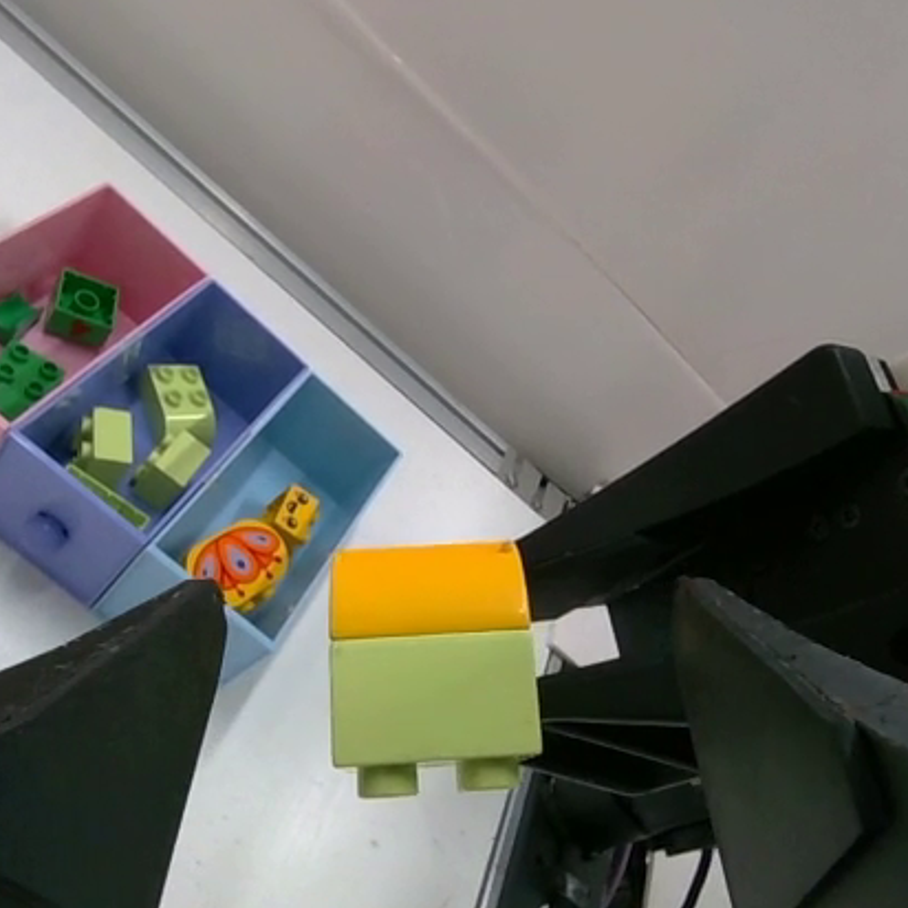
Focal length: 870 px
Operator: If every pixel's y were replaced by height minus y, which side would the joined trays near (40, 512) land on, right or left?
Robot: left
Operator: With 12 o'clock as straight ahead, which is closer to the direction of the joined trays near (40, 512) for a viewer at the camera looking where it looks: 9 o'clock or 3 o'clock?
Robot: 9 o'clock
